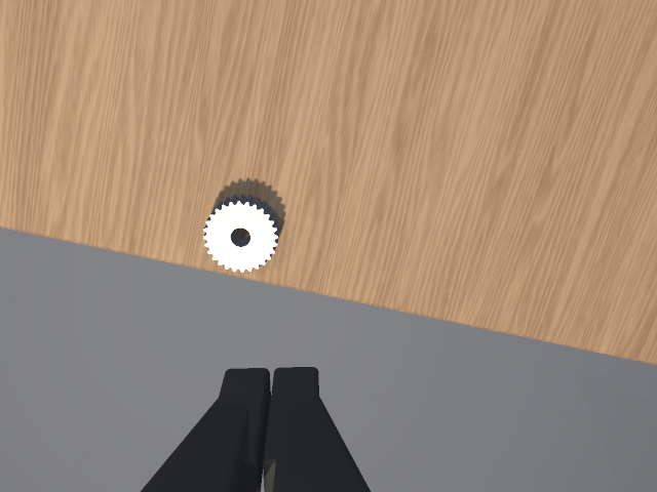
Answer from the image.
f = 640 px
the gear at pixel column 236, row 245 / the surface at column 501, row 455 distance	134 cm
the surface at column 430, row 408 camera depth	148 cm
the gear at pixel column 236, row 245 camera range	36 cm
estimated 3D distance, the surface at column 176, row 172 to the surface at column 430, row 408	123 cm
